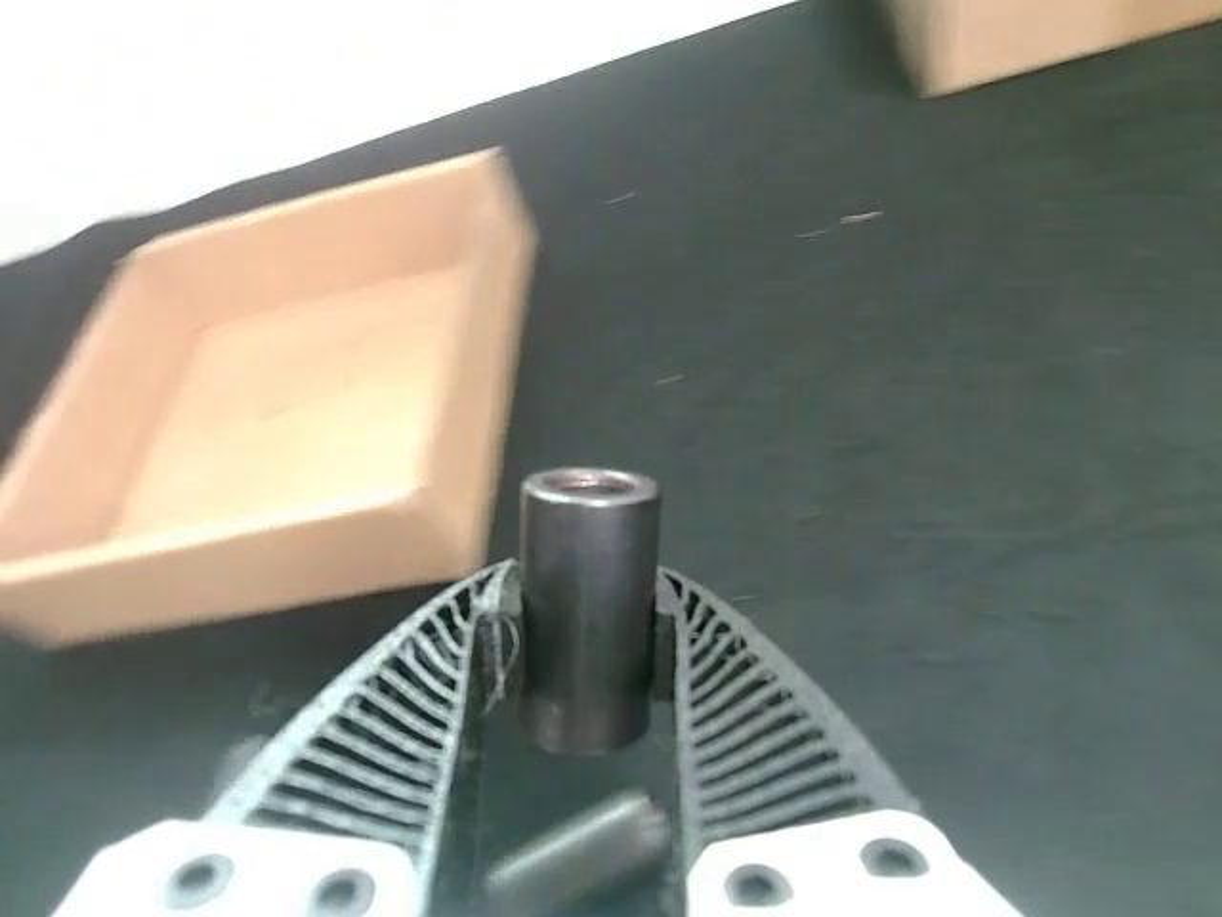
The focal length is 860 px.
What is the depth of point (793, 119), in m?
0.38
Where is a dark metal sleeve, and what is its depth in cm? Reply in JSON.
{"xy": [587, 608], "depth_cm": 11.8}
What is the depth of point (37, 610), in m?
0.28
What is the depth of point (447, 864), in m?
0.08
